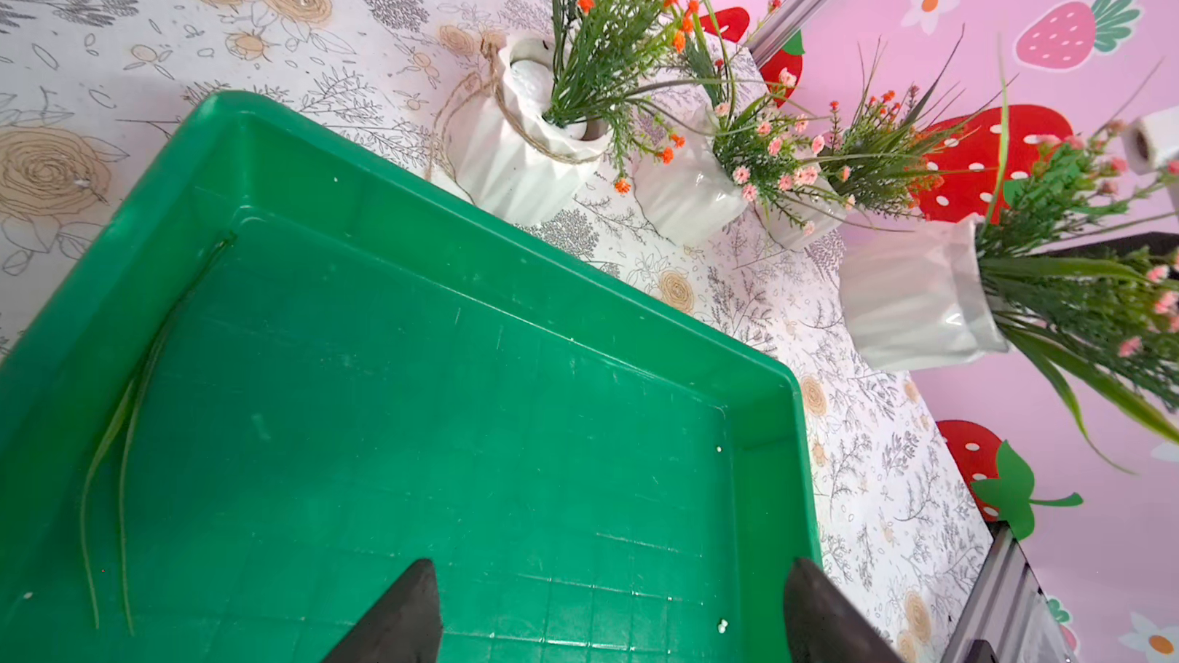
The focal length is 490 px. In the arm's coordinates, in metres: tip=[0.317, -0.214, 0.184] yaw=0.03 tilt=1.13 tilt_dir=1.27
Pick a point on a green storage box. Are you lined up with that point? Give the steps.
Green storage box: pixel (419, 389)
Going straight down, the gripper lands at: (399, 605)
Offset right in the image ≈ -0.011 m (measured parallel to the ground, though from here the point appears right of the landing spot)
Offset up in the image ≈ 0.091 m
Image right, in the arm's axes = (cos(yaw), sin(yaw)) = (cos(0.03), sin(0.03)) = (1.000, 0.030)
Image up, in the arm's axes = (-sin(yaw), cos(yaw)) = (-0.030, 1.000)
Move = offset right × image right + offset up × image up = -0.011 × (1.000, 0.030) + 0.091 × (-0.030, 1.000) = (-0.014, 0.091) m
Goal = tip + move = (0.317, -0.214) + (-0.014, 0.091) = (0.303, -0.123) m
Distance to move = √((-0.014)² + 0.091²) = 0.092 m
Lined up (within 0.02 m)? 0.092 ≥ 0.02, so no
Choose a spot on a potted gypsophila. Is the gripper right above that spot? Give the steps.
Potted gypsophila: pixel (530, 132)
Going straight down, the gripper lands at: (399, 605)
Offset right in the image ≈ 0.005 m
Offset up in the image ≈ 0.218 m
Image right, in the arm's axes = (cos(yaw), sin(yaw)) = (cos(0.03), sin(0.03)) = (1.000, 0.030)
Image up, in the arm's axes = (-sin(yaw), cos(yaw)) = (-0.030, 1.000)
Move = offset right × image right + offset up × image up = 0.005 × (1.000, 0.030) + 0.218 × (-0.030, 1.000) = (-0.002, 0.218) m
Goal = tip + move = (0.317, -0.214) + (-0.002, 0.218) = (0.315, 0.004) m
Distance to move = √((-0.002)² + 0.218²) = 0.218 m
Lined up (within 0.02 m)? 0.218 ≥ 0.02, so no
